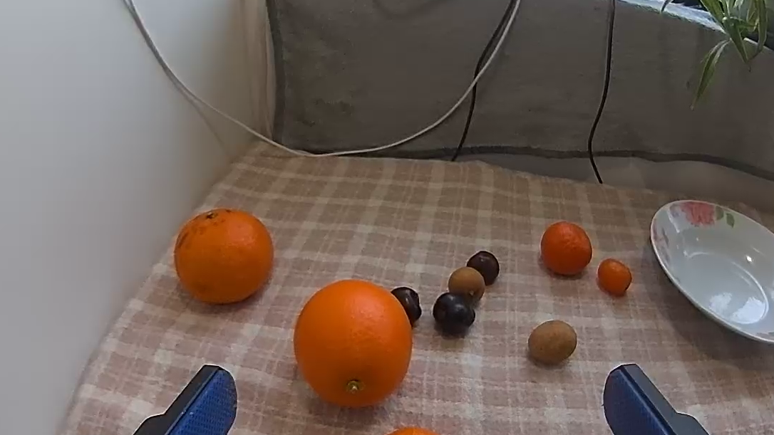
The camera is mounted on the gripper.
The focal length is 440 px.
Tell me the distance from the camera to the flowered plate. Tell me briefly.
About 341 mm.
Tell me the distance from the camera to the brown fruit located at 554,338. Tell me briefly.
About 252 mm.
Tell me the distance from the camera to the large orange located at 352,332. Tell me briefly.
About 203 mm.
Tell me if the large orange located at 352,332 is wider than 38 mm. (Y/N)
Y.
